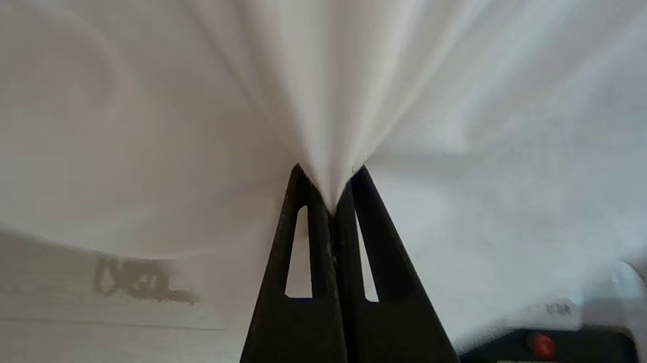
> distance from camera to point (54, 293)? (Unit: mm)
717 mm
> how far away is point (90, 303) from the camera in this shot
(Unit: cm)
73 cm
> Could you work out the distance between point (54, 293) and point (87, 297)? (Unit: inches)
2 in
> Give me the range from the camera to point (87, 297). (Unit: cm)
73 cm
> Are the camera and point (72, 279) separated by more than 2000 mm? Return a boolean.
false
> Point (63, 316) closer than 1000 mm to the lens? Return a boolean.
true
